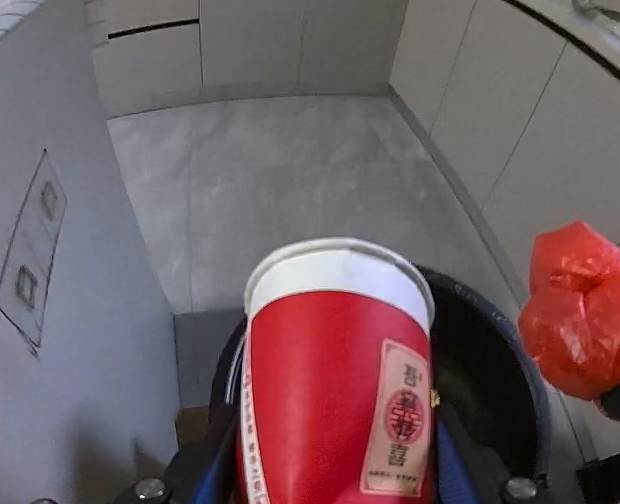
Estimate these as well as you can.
Question: Straight-line distance, the spot at pixel (240, 91) to the spot at pixel (441, 457), in cm? Use a full sentence.
Answer: A straight line from the spot at pixel (240, 91) to the spot at pixel (441, 457) would be 167.8 centimetres long.

Question: The spot at pixel (240, 91) closer than the spot at pixel (125, 415)? Yes or no?
Answer: No.

Question: Looking at this photo, what's the depth of the spot at pixel (38, 409), in cm? Use a full sentence.
Answer: The distance from the camera to the spot at pixel (38, 409) is 22.0 centimetres.

